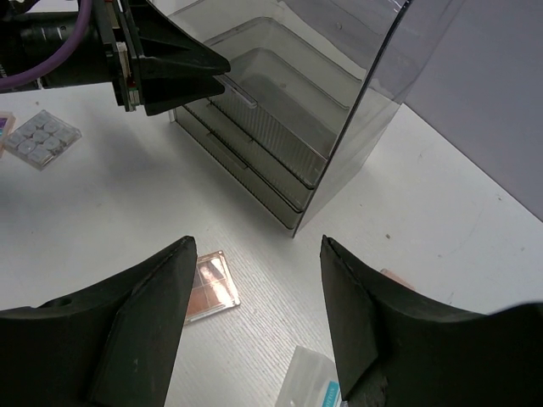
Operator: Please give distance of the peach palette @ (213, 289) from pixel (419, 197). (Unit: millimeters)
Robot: 319 millimetres.
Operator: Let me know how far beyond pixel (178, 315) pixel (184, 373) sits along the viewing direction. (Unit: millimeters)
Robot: 214 millimetres.
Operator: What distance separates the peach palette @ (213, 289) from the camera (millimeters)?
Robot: 379 millimetres.
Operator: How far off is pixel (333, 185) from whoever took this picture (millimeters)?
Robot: 399 millimetres.
